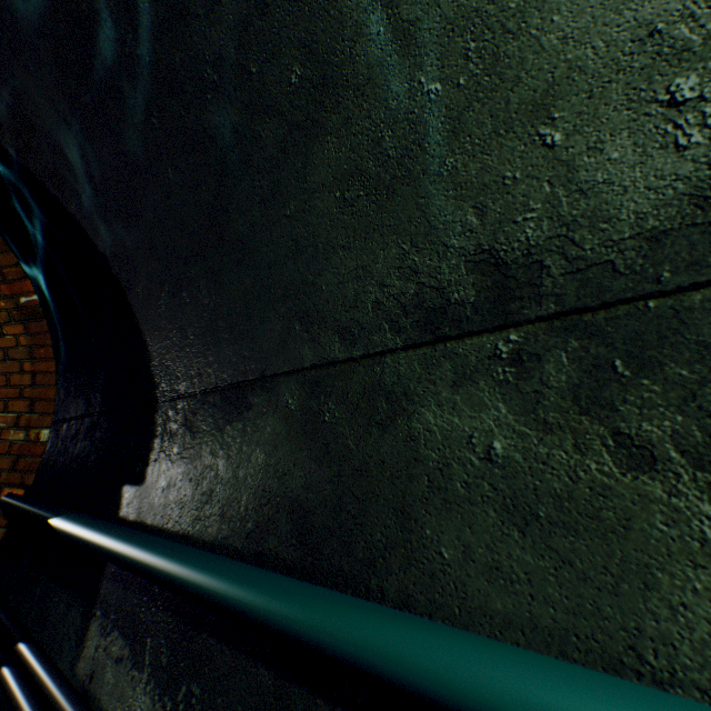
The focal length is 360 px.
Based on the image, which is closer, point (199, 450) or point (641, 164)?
point (641, 164)

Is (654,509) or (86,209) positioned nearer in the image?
(654,509)

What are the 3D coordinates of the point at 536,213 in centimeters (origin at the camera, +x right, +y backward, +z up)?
(39, -76, 30)

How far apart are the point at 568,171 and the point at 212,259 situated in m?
1.33

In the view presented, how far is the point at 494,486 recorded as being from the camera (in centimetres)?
70

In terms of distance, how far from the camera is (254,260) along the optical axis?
136 centimetres

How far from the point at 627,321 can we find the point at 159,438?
1.81 m

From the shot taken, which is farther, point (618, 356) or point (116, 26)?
point (116, 26)

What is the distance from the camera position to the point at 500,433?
0.72 m

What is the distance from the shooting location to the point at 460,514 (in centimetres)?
72

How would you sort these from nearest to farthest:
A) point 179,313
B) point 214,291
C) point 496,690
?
1. point 496,690
2. point 214,291
3. point 179,313

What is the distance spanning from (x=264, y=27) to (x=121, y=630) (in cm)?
217

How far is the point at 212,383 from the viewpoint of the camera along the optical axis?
1.48m

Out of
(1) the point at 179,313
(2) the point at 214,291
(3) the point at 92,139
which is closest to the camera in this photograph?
(2) the point at 214,291

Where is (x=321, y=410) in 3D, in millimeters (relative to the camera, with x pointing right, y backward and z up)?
(-100, -1054, -163)

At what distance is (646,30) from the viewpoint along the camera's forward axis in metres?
0.65

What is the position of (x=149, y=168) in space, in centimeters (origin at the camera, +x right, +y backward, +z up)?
(-98, -169, 89)

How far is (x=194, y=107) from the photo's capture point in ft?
4.65

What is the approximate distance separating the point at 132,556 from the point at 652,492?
144cm

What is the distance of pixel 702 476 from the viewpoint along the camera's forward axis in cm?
52

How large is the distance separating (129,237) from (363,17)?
63.8 inches

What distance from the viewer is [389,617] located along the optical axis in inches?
25.3

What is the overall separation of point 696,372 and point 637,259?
0.72ft
